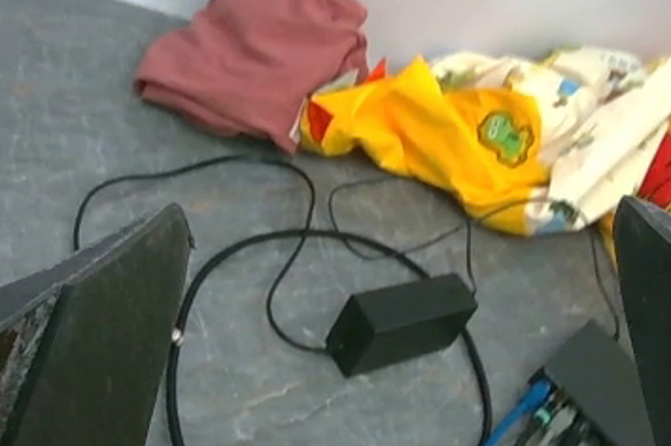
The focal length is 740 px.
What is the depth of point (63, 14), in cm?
71.3
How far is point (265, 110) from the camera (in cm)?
65.2
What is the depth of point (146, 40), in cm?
74.0
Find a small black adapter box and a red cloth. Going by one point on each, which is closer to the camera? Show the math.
Small black adapter box: pixel (388, 325), depth ~ 52.8 cm
Red cloth: pixel (275, 36), depth ~ 69.3 cm
Comparison: 52.8 < 69.3
Closer to the camera: small black adapter box
